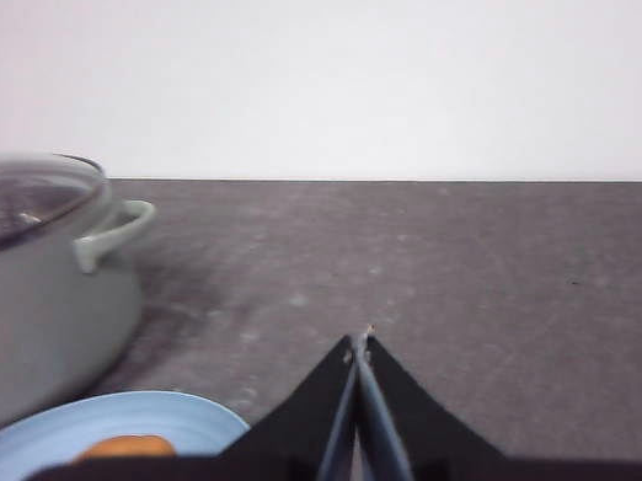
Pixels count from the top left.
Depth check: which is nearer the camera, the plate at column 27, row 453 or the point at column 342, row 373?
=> Pretty sure it's the point at column 342, row 373.
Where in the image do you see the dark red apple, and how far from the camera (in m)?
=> I don't see the dark red apple anywhere in the frame.
